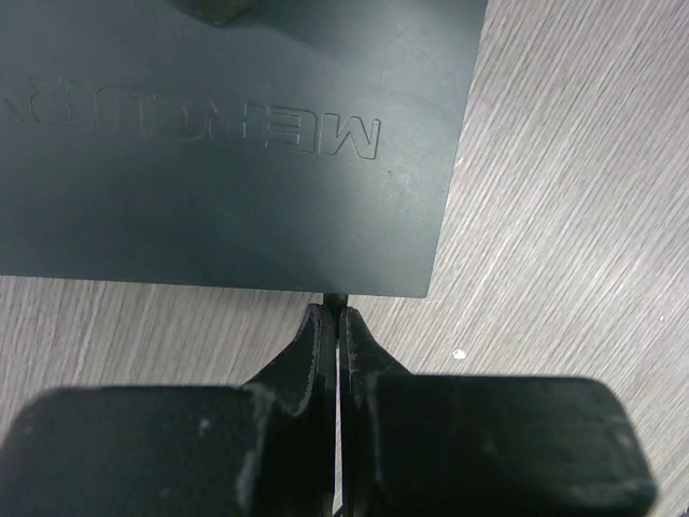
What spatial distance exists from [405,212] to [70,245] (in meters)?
0.095

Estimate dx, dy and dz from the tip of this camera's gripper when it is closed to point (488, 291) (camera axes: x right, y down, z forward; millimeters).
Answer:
(62, -6, 24)

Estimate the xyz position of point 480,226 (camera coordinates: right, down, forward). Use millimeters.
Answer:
(52, -13, 162)

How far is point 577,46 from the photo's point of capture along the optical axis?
0.143 metres

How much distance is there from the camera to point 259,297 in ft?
0.526

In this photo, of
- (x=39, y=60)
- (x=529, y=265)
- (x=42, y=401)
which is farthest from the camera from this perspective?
(x=529, y=265)

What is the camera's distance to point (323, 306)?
13.7 centimetres

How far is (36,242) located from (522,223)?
162 millimetres

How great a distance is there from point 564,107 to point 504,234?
5.0 cm

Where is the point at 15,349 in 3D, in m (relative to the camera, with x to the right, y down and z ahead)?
(-0.122, 0.033, 0.154)

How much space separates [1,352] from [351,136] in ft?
0.492

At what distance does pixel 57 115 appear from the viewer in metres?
0.103

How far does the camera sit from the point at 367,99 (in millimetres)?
112

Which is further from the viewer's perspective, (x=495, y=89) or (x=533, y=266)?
(x=533, y=266)

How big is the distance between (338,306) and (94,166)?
80 millimetres

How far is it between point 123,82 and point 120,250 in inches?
1.75

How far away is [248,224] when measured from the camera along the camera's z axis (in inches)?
4.72

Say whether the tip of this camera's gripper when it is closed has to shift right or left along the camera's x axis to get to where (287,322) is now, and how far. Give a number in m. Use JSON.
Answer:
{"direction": "left", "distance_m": 0.019}

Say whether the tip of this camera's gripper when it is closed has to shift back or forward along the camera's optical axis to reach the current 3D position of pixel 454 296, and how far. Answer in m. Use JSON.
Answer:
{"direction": "forward", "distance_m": 0.023}

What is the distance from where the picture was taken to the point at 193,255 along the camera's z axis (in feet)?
0.398

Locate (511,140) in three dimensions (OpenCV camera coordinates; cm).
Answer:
(6.0, -4.3, 15.2)

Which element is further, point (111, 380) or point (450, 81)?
point (111, 380)

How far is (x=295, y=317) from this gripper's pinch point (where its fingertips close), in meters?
0.023

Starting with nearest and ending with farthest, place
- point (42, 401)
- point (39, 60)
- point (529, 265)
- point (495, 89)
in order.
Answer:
point (42, 401)
point (39, 60)
point (495, 89)
point (529, 265)

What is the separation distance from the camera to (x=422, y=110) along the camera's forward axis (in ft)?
0.378

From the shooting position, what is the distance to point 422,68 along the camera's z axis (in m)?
0.112
